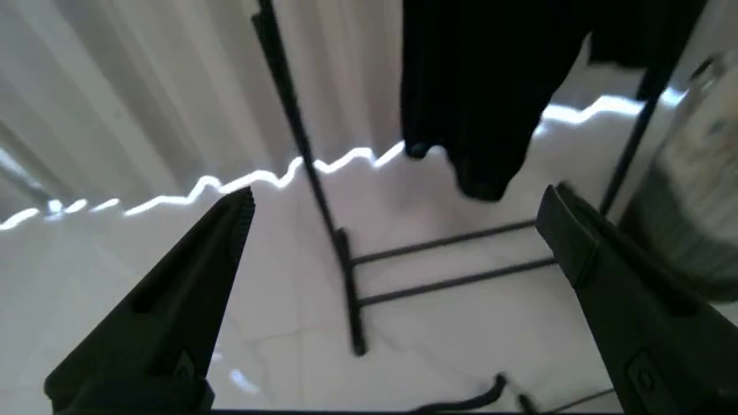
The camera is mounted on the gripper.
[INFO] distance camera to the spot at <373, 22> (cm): 118.6
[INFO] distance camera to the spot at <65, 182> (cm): 133.7
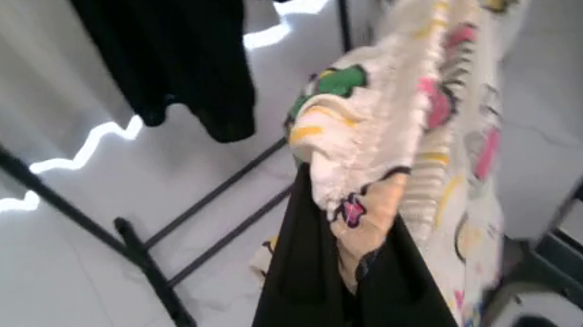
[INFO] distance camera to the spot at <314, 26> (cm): 153.2
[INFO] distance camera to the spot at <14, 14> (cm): 116.5
